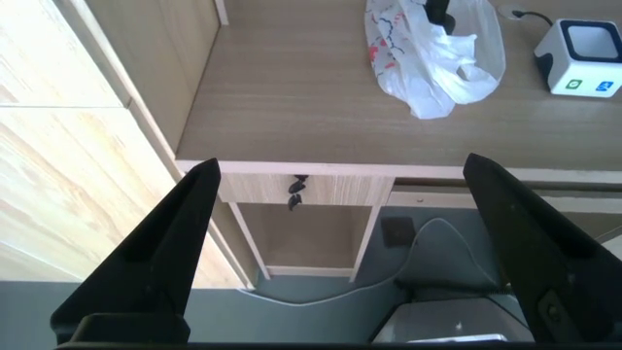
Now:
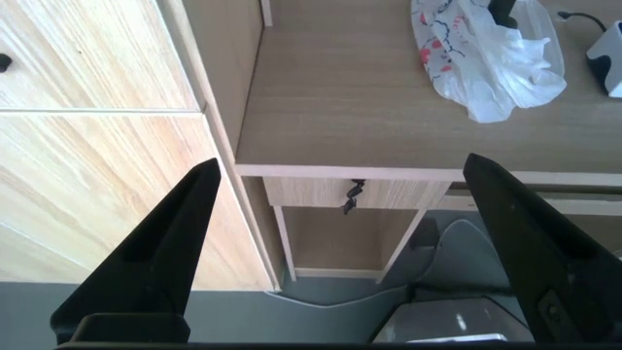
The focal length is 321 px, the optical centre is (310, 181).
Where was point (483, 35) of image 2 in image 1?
[417, 32]
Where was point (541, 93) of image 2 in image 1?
[474, 89]
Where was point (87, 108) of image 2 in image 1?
[11, 103]
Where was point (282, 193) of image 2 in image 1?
[231, 190]
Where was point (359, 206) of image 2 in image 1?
[307, 202]
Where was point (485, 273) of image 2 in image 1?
[458, 271]
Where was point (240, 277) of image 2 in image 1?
[209, 275]
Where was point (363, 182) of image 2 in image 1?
[306, 178]
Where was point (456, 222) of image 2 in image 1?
[432, 220]
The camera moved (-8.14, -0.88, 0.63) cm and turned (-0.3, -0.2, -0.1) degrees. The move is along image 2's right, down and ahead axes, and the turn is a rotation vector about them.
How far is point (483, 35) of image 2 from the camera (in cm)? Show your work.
In image 1: (417, 32)
Lens distortion: small
With the camera's turn undone = (417, 32) rotated by (0.3, 0.2, 0.1) degrees = (419, 30)
Shift in x = 419 - 483 = -64 px
Pixels from centre = 419 - 310 = 109 px
Depth = (focal length * move right - pixels from centre * move ahead) / shift = (321 * (-8.14) - 109 * 0.63) / (-64) = (-2612.94 - 68.67) / (-64) = -2681.61 / (-64) = 41.9 cm
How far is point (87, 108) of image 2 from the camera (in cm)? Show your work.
In image 1: (11, 103)
Lens distortion: small
With the camera's turn undone = (11, 103) rotated by (0.3, 0.2, 0.1) degrees = (13, 101)
Shift in x = 13 - 87 = -74 px
Pixels from centre = 13 - 310 = -297 px
Depth = (focal length * move right - pixels from centre * move ahead) / shift = (321 * (-8.14) - (-297) * 0.63) / (-74) = (-2612.94 - (-187.11)) / (-74) = -2425.83 / (-74) = 32.8 cm
